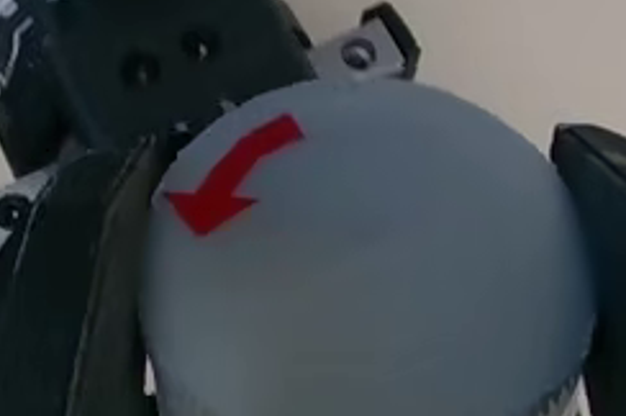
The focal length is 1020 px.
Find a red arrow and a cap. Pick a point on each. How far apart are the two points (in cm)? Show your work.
Red arrow: pixel (234, 170), depth ≈ 12.5 cm
Cap: pixel (357, 247), depth ≈ 11.1 cm
Offset across the image ≈ 1.6 cm
Depth offset = 12.5 − 11.1 = 1.4 cm
Straight-line distance = √(offset across the image² + depth offset²) = √(1.6² + 1.4²) = 2.1 cm
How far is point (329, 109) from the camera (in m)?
0.131
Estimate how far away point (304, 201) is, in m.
0.120
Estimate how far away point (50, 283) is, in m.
0.093
